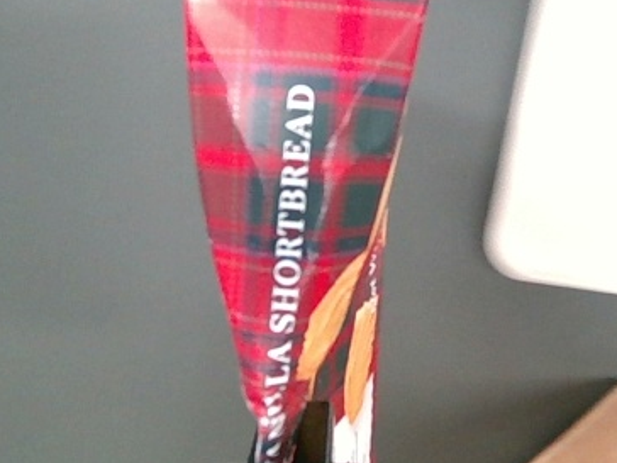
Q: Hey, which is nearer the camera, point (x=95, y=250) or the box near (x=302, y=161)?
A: the box near (x=302, y=161)
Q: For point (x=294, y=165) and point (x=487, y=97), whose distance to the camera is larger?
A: It would be point (x=487, y=97).
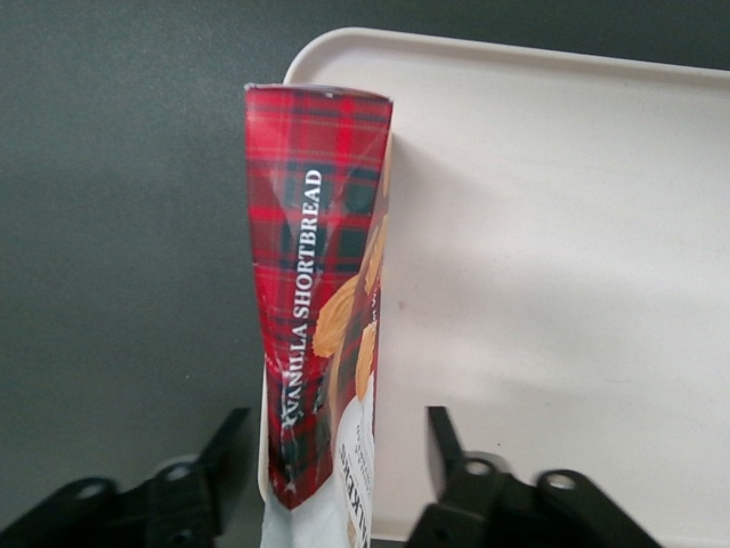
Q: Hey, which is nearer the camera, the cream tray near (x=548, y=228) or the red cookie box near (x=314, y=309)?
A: the red cookie box
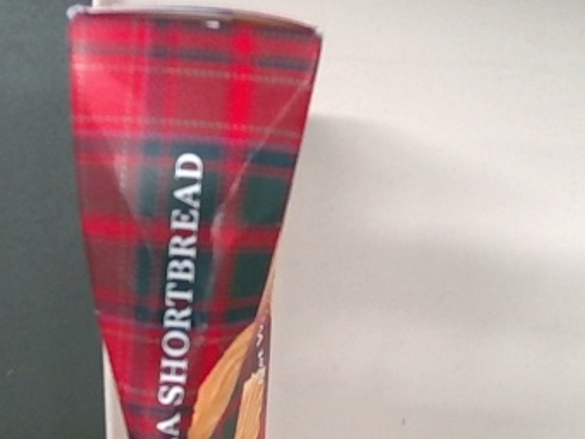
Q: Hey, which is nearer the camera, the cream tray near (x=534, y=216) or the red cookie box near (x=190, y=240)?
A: the red cookie box
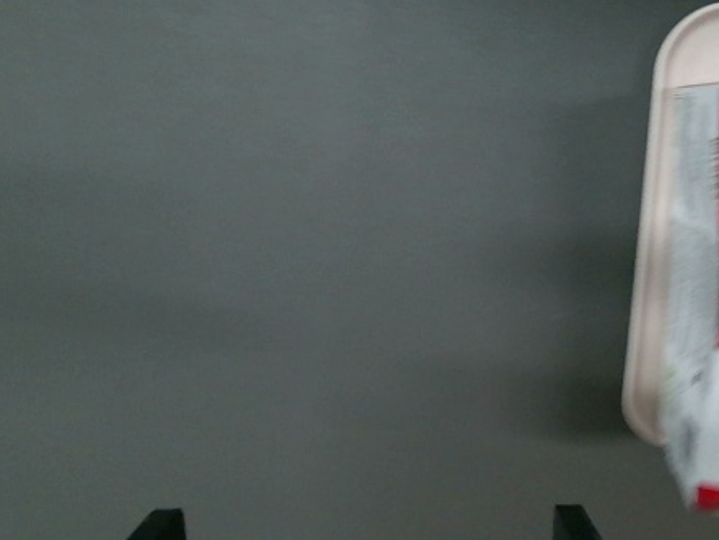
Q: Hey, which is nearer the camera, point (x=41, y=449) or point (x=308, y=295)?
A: point (x=308, y=295)
